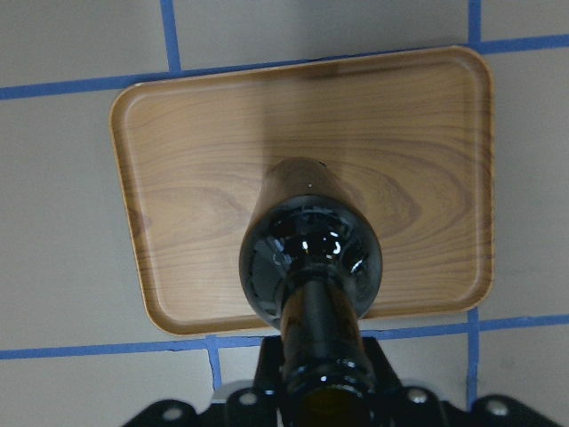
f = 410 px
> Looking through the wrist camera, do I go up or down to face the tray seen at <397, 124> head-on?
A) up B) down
A
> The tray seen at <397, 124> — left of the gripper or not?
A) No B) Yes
A
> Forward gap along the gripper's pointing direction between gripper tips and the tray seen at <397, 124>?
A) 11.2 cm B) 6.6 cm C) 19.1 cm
C
